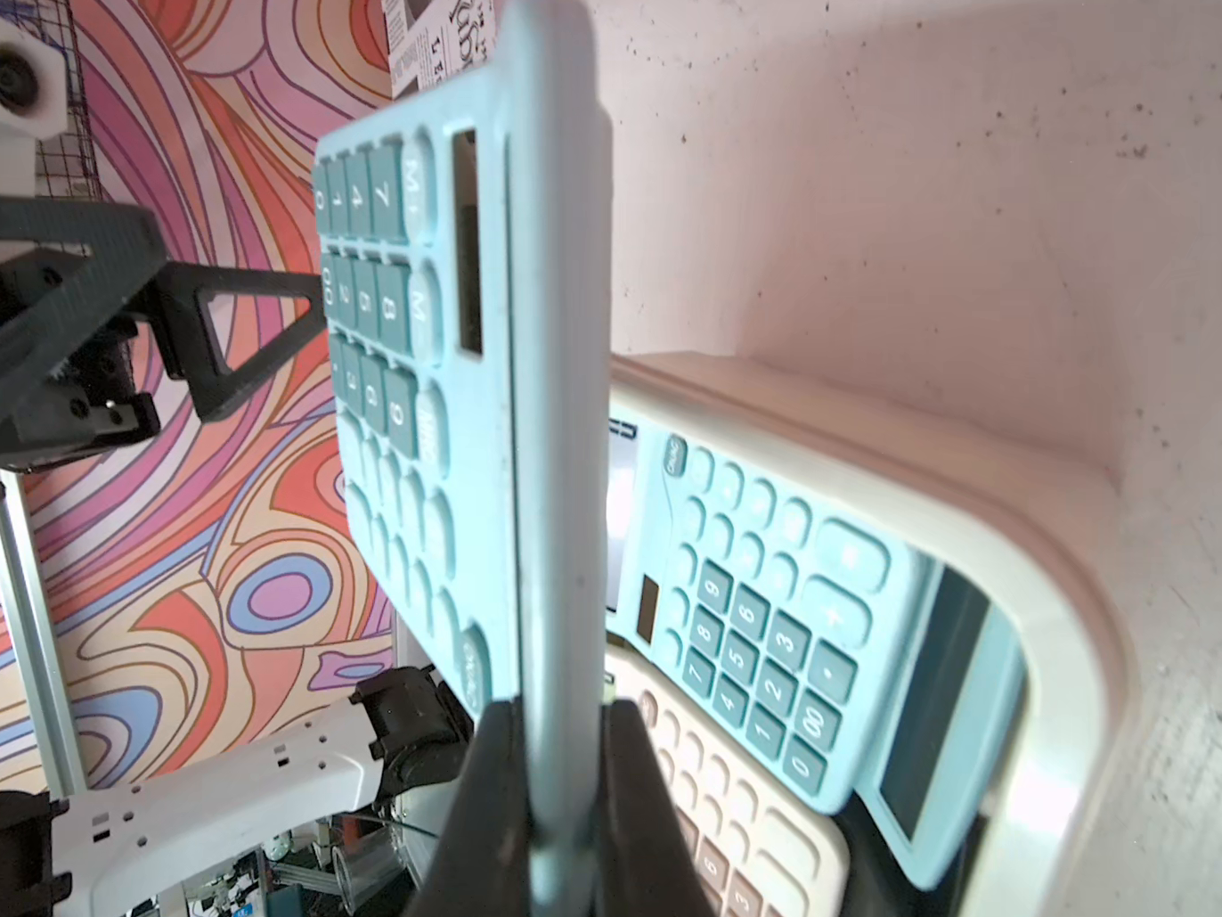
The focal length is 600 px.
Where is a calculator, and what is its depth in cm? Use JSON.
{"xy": [461, 185], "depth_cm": 9.6}
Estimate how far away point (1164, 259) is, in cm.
19.2
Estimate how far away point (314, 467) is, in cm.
72.7
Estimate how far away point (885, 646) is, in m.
0.198
